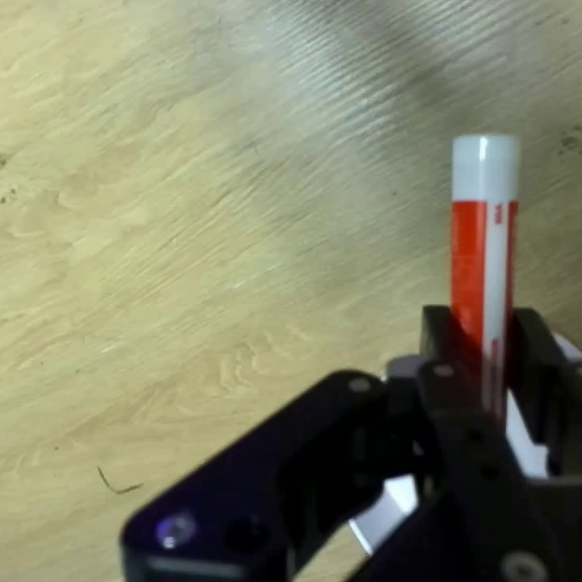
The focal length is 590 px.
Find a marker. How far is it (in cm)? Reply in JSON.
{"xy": [484, 154], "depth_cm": 15.4}
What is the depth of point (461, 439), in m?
0.100
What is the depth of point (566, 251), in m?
0.365
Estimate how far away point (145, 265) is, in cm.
42.1
